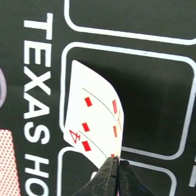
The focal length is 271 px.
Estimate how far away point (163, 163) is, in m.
0.19
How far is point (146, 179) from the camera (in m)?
0.20
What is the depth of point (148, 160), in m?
0.20
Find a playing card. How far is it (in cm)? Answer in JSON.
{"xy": [92, 123], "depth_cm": 18.3}
